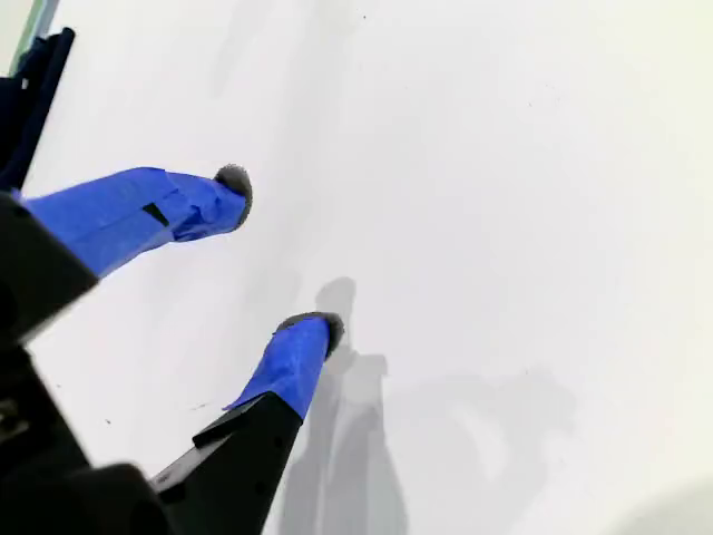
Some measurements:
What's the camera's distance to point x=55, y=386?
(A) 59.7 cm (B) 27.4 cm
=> B
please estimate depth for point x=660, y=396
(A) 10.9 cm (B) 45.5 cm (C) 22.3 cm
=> A
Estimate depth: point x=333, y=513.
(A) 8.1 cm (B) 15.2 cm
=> B
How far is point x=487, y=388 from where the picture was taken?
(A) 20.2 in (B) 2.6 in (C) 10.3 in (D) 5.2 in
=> D
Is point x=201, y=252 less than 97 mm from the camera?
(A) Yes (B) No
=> B
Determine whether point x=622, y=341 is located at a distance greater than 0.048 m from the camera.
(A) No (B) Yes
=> B
